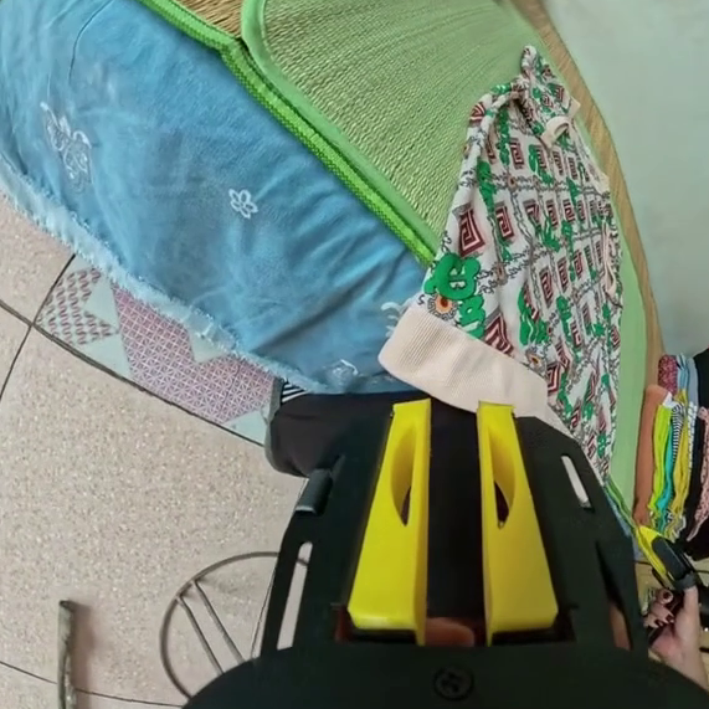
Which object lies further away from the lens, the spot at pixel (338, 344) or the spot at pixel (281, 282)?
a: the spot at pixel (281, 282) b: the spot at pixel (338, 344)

b: the spot at pixel (338, 344)

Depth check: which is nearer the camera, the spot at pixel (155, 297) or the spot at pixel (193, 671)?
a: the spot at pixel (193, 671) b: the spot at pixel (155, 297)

b: the spot at pixel (155, 297)

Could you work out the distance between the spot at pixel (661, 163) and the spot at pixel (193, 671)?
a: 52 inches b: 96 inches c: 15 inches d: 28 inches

b: 96 inches

